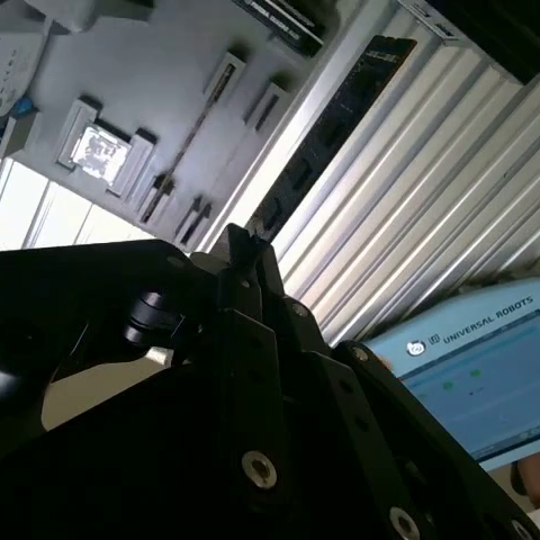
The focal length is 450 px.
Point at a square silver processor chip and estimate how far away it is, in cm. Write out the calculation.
Position in the image: (100, 152)
Opposite edges: (78, 142), (120, 166)
Apparent size = √((120 − 78)² + (166 − 142)²) = 48 px
True size ≈ 3.5 cm
Depth = focal length × true size / apparent size = 450 × 3.5 / 48 = 32.8 cm
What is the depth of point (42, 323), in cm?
7.5
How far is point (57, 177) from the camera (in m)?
0.358
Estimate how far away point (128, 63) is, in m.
0.317
